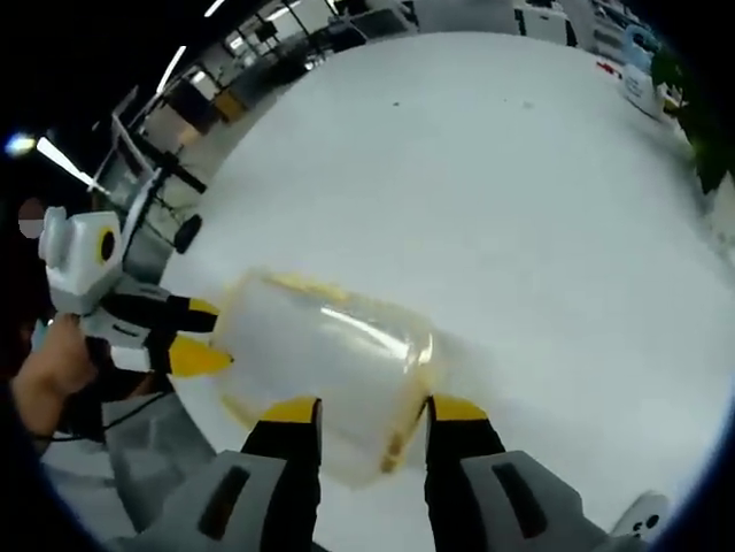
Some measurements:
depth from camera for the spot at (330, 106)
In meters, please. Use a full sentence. The spot at (330, 106) is at a depth of 0.417m.
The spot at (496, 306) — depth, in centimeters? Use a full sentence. The distance from the camera to the spot at (496, 306) is 17.8cm.
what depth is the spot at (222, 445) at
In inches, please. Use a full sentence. The spot at (222, 445) is at a depth of 8.8in.
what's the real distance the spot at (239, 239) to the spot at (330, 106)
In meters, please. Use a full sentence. The real-world distance between the spot at (239, 239) and the spot at (330, 106) is approximately 0.340m.
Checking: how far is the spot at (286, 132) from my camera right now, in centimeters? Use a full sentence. The spot at (286, 132) is at a depth of 43.8cm.
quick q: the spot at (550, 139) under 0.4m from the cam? Yes.
